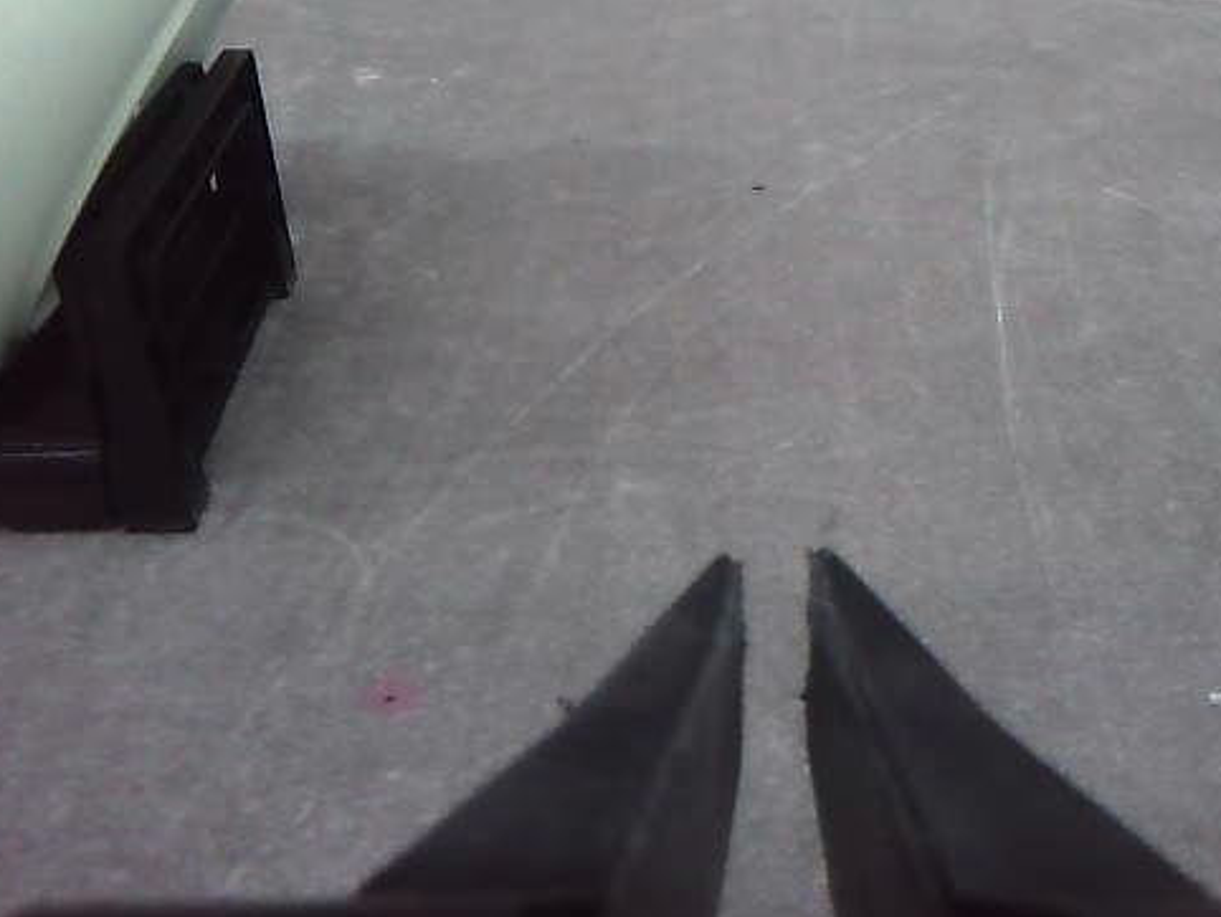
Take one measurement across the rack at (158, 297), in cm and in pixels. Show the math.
Actual size ~ 13.3 cm
Edge pixels: (48, 531), (236, 52)
Apparent size = sqrt((236 - 48)**2 + (531 - 52)**2) = 515 px
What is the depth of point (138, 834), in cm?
21.6
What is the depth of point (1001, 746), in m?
0.08
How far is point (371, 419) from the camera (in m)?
0.32
